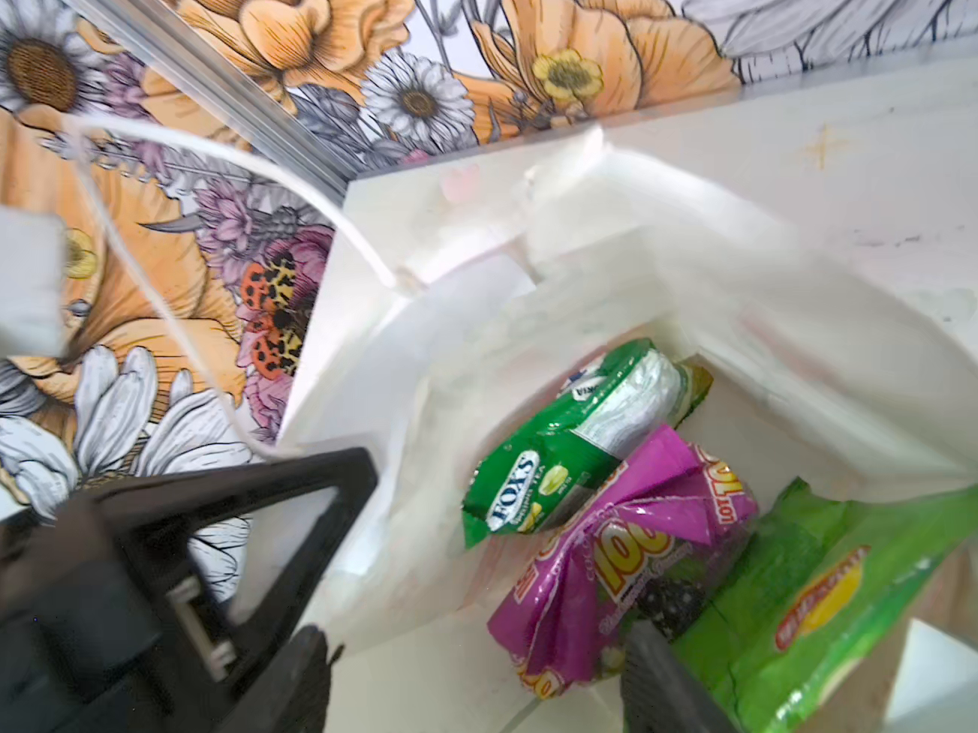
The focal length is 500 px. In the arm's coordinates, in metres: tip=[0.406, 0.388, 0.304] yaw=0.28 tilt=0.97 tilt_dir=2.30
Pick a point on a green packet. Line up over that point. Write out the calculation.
Green packet: pixel (630, 393)
Spot straight below the gripper: (687, 602)
Offset right in the image ~ -0.002 m
Offset up in the image ~ 0.089 m
Image right, in the arm's axes = (cos(yaw), sin(yaw)) = (cos(0.28), sin(0.28)) = (0.961, 0.276)
Image up, in the arm's axes = (-sin(yaw), cos(yaw)) = (-0.276, 0.961)
Move = offset right * image right + offset up * image up = -0.002 * (0.961, 0.276) + 0.089 * (-0.276, 0.961) = (-0.026, 0.085) m
Target = tip + move = (0.406, 0.388) + (-0.026, 0.085) = (0.380, 0.473) m
Length of the move = sqrt((-0.026)**2 + 0.085**2) = 0.089 m
Lined up to begin with (within 0.02 m)? 0.089 >= 0.02, so no
